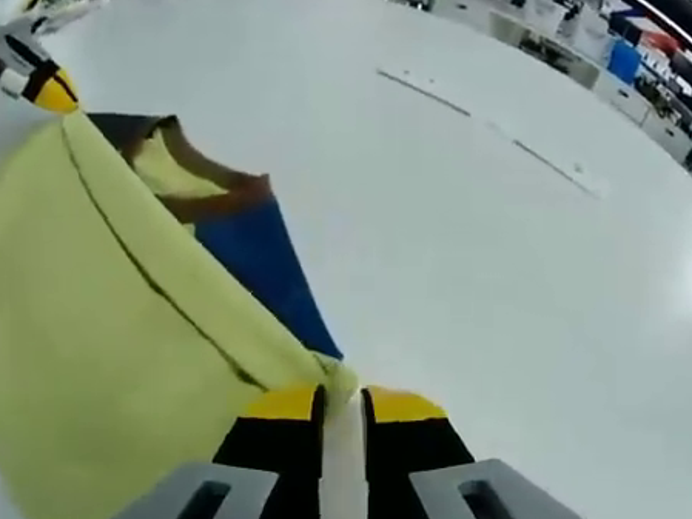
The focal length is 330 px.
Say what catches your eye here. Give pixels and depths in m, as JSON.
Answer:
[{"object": "table", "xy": [504, 259], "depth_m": 0.189}]

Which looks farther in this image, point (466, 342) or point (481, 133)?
point (481, 133)

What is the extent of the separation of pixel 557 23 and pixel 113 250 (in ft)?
7.572

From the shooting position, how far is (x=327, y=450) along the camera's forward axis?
0.377ft

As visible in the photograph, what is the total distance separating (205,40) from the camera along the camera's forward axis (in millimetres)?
372

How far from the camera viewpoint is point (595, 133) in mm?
379

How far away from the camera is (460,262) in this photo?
0.182 m

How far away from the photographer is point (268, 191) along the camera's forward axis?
185 mm

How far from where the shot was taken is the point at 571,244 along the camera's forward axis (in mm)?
208

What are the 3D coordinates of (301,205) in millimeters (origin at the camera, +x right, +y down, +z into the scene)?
(-27, -32, 192)

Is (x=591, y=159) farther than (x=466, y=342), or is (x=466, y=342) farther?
(x=591, y=159)

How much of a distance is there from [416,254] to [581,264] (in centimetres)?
13.6

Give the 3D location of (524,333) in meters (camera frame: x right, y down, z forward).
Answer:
(0.099, 0.042, 0.158)

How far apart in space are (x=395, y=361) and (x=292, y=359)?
0.047 metres

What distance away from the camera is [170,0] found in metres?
0.640

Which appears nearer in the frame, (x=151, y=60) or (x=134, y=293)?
(x=134, y=293)

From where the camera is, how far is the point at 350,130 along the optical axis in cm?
25.0

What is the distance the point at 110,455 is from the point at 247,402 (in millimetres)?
68
